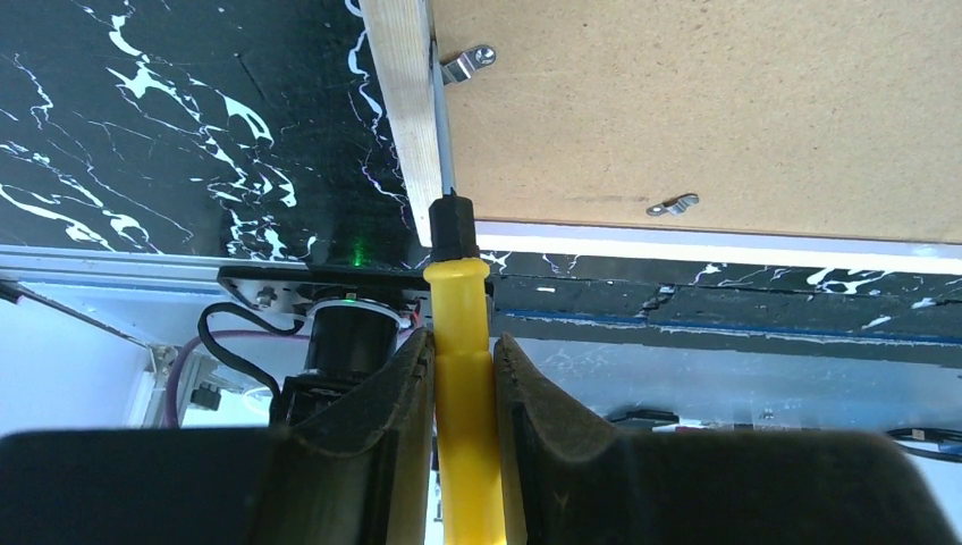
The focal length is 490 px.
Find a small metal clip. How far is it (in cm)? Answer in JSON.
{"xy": [676, 204], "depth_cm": 21.8}
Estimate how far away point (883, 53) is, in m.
0.14
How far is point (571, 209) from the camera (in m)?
0.23
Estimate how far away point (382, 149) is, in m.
0.21
